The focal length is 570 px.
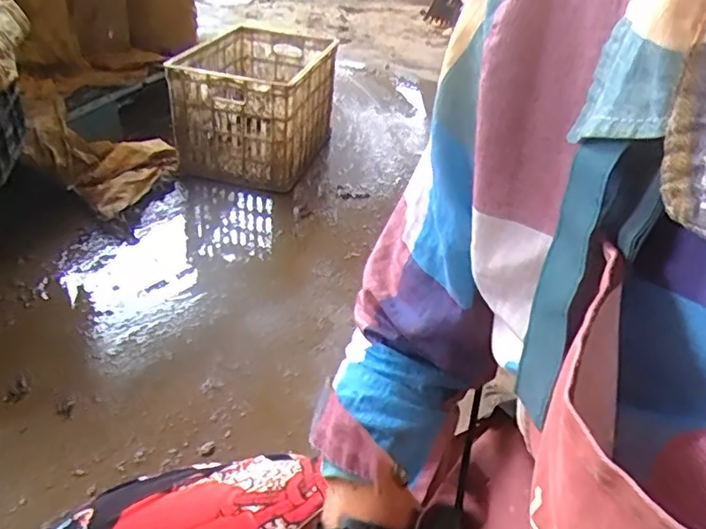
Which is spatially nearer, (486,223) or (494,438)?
(486,223)

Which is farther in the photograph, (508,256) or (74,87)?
(74,87)

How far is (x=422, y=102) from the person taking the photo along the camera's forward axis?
2.60 meters

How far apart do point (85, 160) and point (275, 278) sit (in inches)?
26.75

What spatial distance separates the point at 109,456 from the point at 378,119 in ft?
4.89

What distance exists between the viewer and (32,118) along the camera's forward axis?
1454 millimetres

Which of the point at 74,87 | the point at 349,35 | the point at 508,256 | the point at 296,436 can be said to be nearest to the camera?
the point at 508,256

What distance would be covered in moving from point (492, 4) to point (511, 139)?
52 millimetres

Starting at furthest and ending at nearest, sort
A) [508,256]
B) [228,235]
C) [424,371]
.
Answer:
[228,235], [424,371], [508,256]

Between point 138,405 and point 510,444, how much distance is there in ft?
2.54

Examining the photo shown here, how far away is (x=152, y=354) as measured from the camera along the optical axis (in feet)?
3.49

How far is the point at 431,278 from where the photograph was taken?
1.052 feet

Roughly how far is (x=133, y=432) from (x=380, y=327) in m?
0.71

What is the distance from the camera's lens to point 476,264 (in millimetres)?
250

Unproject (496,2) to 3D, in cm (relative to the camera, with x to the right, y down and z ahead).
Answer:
(5.5, -10.1, 22.0)

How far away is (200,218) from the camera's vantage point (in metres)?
1.52

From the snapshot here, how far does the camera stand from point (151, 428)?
92.9 centimetres

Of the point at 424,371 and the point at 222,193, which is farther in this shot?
the point at 222,193

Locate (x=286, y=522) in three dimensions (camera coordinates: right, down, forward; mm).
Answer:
(-47, 184, 407)

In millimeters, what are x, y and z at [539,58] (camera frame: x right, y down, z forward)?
(71, -78, 217)

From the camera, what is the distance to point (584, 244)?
19.2 cm

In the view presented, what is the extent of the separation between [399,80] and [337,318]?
5.133 feet

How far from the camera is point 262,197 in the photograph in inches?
62.98
